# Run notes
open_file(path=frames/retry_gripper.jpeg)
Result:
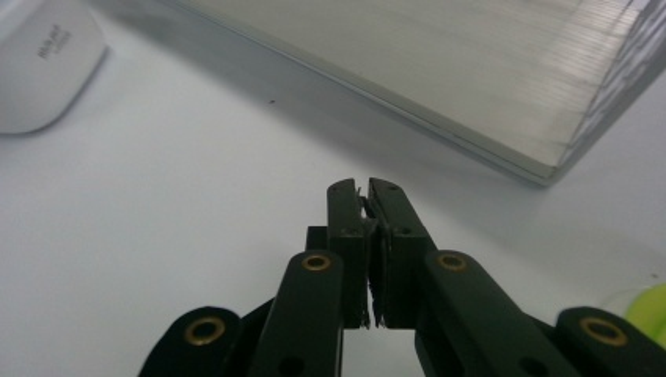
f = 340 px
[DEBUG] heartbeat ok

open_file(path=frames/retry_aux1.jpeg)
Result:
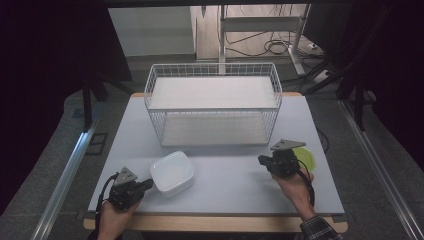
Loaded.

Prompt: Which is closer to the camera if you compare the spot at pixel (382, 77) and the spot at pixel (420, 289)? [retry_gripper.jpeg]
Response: The spot at pixel (420, 289)

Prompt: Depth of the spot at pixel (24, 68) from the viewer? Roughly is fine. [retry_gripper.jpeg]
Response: About 207 mm

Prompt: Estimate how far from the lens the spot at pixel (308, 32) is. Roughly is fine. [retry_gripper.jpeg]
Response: About 231 mm

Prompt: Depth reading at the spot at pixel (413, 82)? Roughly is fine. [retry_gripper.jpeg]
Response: About 199 mm

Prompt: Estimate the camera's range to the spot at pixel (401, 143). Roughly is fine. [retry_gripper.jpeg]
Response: About 197 mm

